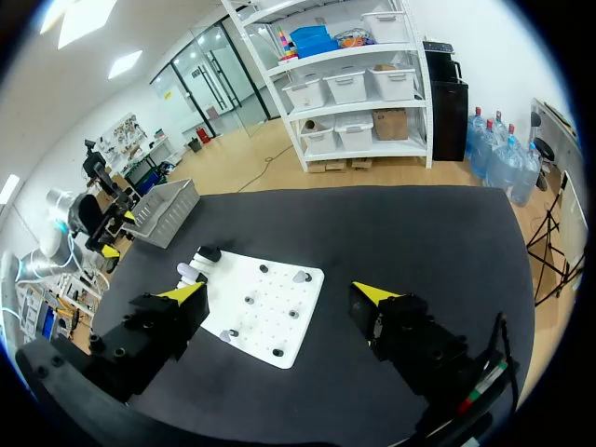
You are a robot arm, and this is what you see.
Compute the norm of the vector from the surface at (x=175, y=159) to the surface at (x=150, y=291). Use millimeters. Digits only.
4559

Compute the norm of the vector from the surface at (x=214, y=258) to the surface at (x=217, y=244). Use millimeters. Digits only.
67

Compute the norm of the vector from the surface at (x=256, y=125) to the surface at (x=424, y=115). Use millimeters. Digits only.
3109

how much behind the surface at (x=214, y=258) is the surface at (x=304, y=70)
Use millimeters. Digits only.
1101

Compare the depth of the surface at (x=150, y=291) and the surface at (x=175, y=159); which is closer to the camera?
surface at (x=150, y=291)

Is the surface at (x=256, y=125) nearer the camera than the surface at (x=424, y=115), or is it the reverse?
surface at (x=424, y=115)

